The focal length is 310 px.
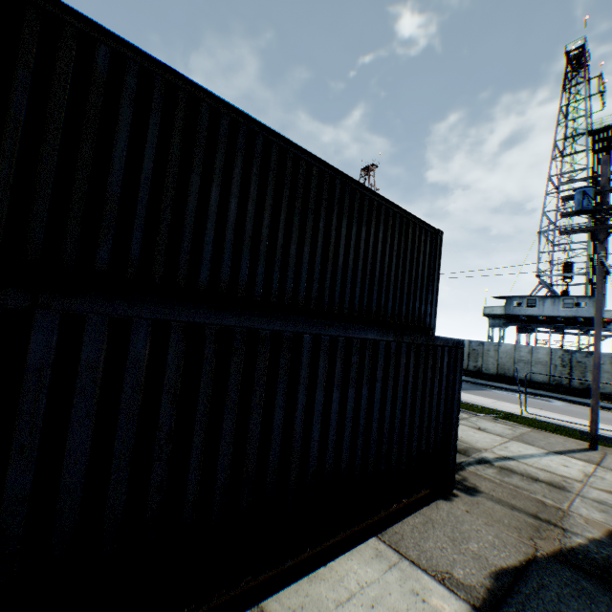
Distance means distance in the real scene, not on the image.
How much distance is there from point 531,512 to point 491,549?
1.85m

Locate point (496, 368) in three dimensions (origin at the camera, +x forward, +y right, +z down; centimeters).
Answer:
(2678, 1670, 548)

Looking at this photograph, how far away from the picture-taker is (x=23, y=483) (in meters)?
2.04

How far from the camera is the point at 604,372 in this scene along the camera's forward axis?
2167 cm

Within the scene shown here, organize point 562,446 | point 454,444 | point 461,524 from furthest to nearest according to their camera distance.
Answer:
point 562,446 → point 454,444 → point 461,524

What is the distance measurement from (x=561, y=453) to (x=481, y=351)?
2054cm

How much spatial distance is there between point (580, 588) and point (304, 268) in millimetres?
5734

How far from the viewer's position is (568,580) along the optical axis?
157 inches

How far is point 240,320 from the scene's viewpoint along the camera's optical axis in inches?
120

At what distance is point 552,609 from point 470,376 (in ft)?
91.3

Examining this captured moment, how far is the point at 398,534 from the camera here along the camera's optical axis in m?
4.55

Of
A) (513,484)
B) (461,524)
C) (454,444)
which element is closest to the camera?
(461,524)

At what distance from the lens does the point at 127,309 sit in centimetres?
240

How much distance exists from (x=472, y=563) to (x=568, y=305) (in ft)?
100

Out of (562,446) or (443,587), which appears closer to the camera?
(443,587)

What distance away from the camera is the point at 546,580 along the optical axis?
394 cm

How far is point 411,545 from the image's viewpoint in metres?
4.34

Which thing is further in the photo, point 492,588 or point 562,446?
point 562,446

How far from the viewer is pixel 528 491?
643 cm

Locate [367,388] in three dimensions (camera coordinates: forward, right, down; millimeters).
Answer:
(4383, 883, 1185)

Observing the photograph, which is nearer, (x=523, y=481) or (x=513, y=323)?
(x=523, y=481)

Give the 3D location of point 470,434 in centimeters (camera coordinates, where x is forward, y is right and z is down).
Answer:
(1006, 542, 423)

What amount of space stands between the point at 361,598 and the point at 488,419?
11.4 meters
